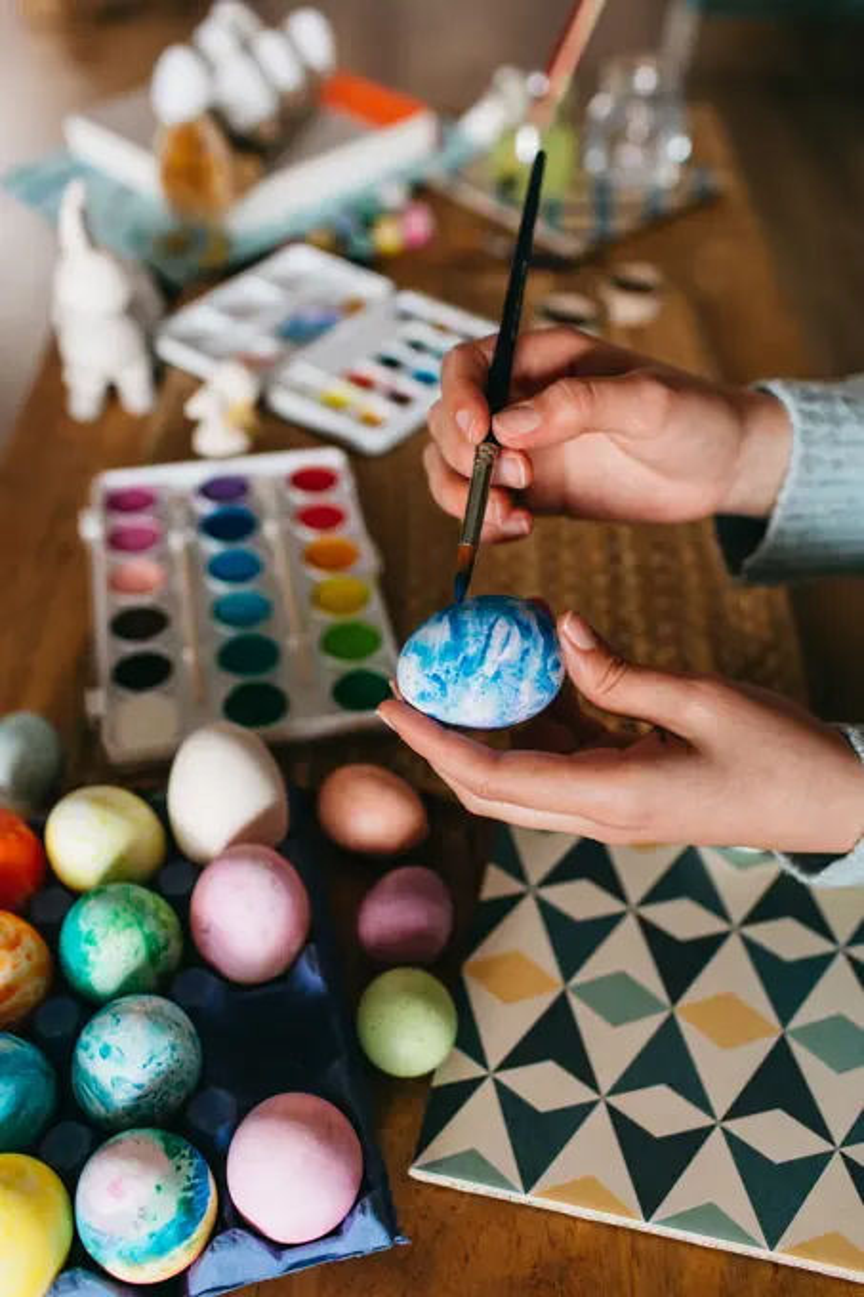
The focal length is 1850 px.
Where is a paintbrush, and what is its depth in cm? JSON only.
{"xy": [500, 384], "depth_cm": 67.2}
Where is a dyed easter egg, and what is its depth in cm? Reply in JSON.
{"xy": [483, 662], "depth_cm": 60.9}
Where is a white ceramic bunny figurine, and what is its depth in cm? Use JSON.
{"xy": [98, 319], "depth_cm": 84.4}
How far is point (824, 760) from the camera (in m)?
0.619
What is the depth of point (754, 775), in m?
0.614
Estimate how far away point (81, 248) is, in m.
0.830
